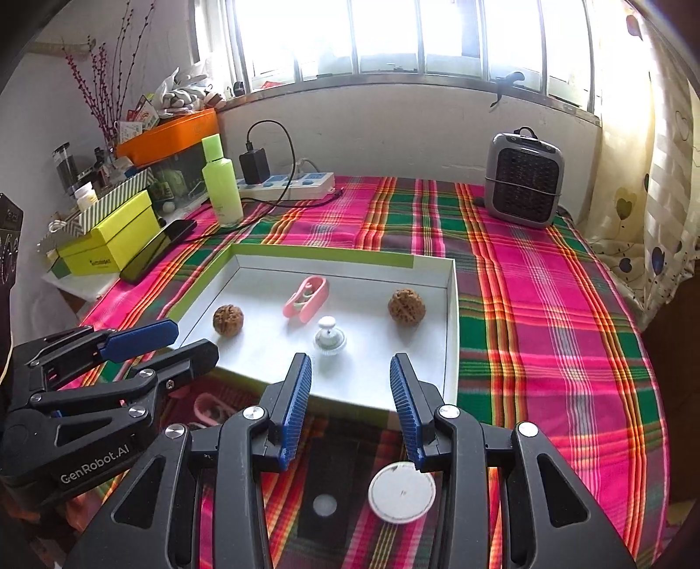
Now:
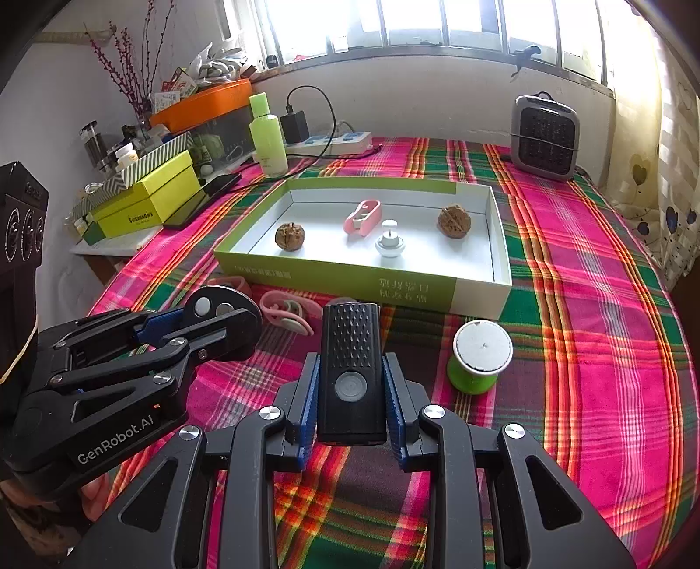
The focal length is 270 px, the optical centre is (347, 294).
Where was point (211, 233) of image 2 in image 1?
[160, 296]
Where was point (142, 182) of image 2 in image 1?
[99, 228]
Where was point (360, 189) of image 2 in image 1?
[308, 259]
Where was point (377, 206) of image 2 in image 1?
[322, 284]
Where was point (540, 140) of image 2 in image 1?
[519, 185]
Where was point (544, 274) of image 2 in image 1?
[506, 371]
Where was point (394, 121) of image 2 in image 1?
[362, 156]
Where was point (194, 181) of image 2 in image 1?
[152, 224]
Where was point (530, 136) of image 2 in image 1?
[507, 182]
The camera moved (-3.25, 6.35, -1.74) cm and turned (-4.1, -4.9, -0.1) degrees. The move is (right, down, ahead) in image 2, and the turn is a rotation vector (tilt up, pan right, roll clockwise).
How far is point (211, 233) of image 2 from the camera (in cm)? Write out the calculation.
In image 1: (160, 296)
Lens distortion: too large to triangulate
Depth ≈ 32.7 cm
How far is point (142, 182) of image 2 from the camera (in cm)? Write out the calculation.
In image 1: (99, 228)
Lens distortion: too large to triangulate
Depth ≈ 34.0 cm
